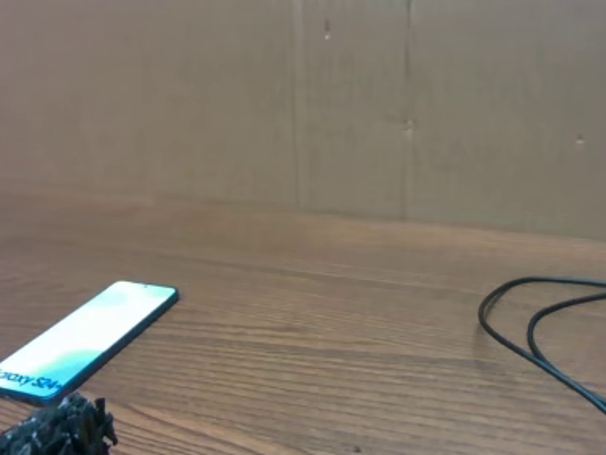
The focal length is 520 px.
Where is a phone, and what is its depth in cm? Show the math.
Pixel: (53, 365)
Opposite edges: (6, 397), (166, 286)
Size in the image = √((166 − 6)² + (397 − 286)²) = 195 px
True size ≈ 15.6 cm
Distance from the camera = focal length × true size / size in the image = 520 × 15.6 / 195 = 41.6 cm
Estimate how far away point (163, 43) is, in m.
0.677
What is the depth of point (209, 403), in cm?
36.8
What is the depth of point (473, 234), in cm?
61.7
